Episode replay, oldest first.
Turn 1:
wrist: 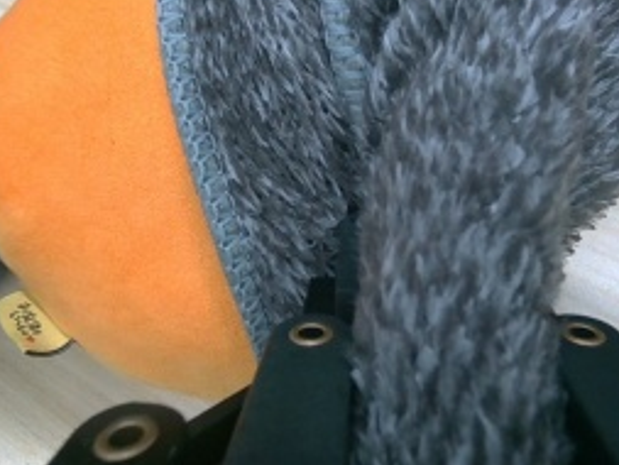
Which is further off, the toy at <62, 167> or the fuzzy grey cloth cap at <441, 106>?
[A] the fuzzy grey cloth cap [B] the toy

B

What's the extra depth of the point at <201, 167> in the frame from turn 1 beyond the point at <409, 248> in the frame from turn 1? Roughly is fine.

24 millimeters

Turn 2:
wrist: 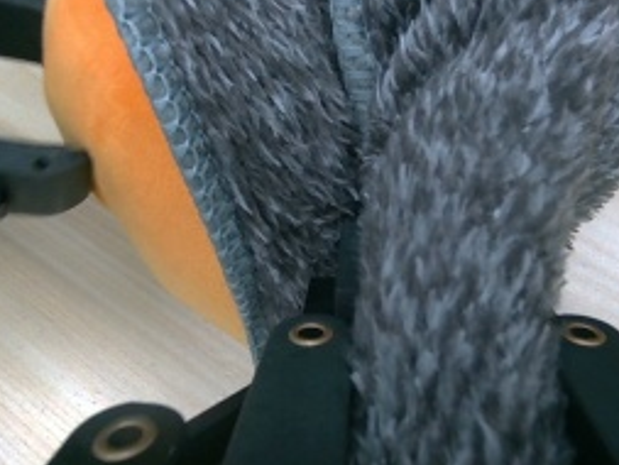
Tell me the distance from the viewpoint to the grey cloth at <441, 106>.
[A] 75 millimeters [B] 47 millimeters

A

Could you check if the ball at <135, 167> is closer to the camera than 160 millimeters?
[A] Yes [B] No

A

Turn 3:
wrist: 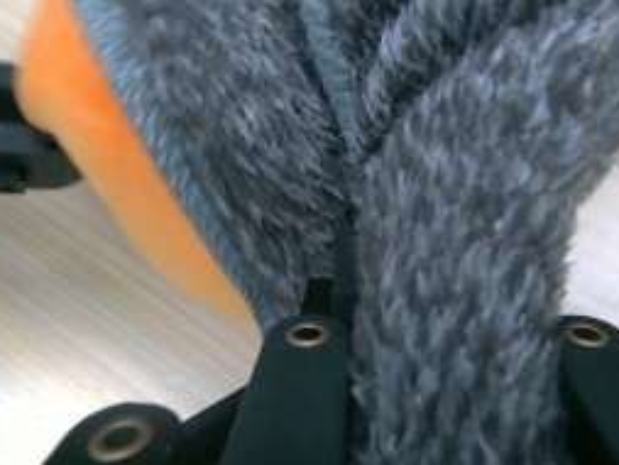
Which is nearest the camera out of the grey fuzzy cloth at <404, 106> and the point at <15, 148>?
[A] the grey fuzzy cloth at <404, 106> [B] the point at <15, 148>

A

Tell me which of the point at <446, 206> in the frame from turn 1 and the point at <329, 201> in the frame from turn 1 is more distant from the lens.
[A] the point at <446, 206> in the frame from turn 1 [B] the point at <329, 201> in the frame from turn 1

B

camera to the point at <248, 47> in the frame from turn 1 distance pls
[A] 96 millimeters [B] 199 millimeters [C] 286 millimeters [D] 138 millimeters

A

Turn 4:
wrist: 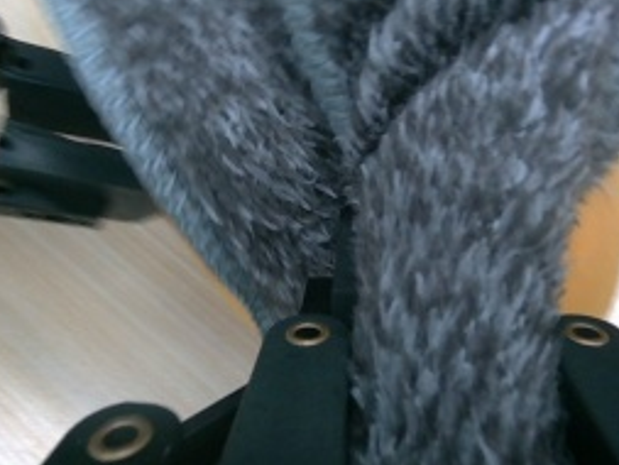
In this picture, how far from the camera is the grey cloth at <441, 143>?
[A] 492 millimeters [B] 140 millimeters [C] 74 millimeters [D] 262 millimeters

C

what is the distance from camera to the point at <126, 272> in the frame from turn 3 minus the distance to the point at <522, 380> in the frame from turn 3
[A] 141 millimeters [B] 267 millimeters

A

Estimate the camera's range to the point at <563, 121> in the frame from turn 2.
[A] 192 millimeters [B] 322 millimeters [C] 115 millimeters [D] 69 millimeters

D

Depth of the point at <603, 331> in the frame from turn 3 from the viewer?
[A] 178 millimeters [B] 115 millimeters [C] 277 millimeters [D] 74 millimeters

D

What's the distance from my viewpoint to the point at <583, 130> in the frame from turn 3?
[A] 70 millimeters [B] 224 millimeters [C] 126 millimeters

A

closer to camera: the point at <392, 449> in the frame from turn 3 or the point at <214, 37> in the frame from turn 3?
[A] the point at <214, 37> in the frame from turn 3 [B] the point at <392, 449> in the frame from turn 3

B

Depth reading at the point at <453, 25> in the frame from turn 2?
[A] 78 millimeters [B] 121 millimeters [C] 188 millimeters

A

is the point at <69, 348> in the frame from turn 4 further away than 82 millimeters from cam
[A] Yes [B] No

A

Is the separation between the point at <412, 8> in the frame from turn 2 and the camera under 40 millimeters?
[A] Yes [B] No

B

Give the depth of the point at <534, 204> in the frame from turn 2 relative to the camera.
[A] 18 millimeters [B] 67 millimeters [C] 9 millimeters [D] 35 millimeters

B

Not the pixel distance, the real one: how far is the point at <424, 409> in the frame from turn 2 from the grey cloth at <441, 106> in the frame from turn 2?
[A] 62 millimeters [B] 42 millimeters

B

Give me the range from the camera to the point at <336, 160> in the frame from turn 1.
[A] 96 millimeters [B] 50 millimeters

A

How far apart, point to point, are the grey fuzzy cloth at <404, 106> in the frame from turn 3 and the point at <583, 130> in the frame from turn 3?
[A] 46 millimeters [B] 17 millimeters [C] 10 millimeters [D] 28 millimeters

D

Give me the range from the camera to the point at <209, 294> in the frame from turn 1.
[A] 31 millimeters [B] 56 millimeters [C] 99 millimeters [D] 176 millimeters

C

